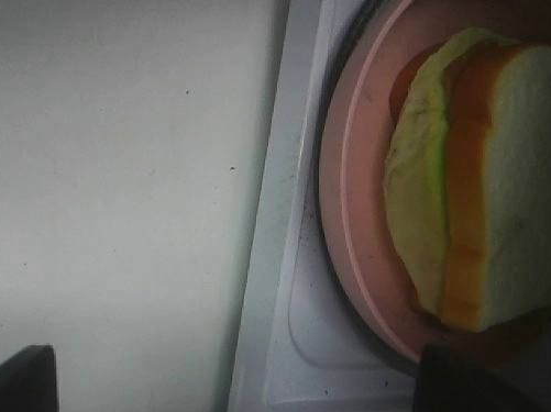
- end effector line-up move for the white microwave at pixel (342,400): 5.8 cm right; 11.1 cm down.
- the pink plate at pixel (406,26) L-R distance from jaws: 8.6 cm right.
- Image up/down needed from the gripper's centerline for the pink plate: Up.
